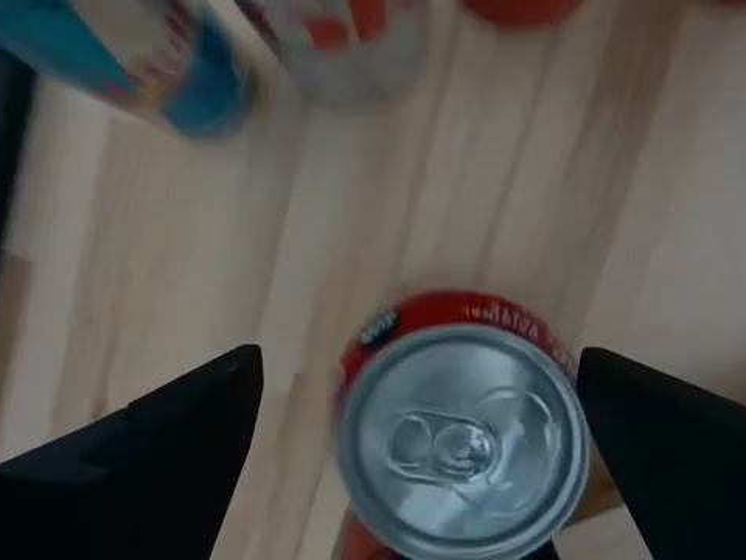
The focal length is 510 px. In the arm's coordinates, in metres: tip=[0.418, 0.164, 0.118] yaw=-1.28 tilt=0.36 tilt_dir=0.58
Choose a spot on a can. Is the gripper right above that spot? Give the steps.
Can: at (463, 441)
Going straight down, the gripper lands at: (425, 372)
Gap right in the image ≈ 0.008 m
Gap up in the image ≈ -0.013 m
Image right, in the arm's axes = (cos(yaw), sin(yaw)) = (cos(-1.28), sin(-1.28)) = (0.287, -0.958)
Image up, in the arm's axes = (-sin(yaw), cos(yaw)) = (0.958, 0.287)
Move = gap right * image right + gap up * image up = 0.008 * (0.287, -0.958) + (-0.013) * (0.958, 0.287) = (-0.010, -0.011) m
Goal = tip + move = (0.418, 0.164) + (-0.010, -0.011) = (0.408, 0.153) m
Length of the move = sqrt((-0.010)^2 + (-0.011)^2) = 0.015 m
Lined up (within 0.02 m)? 0.015 < 0.02, so yes
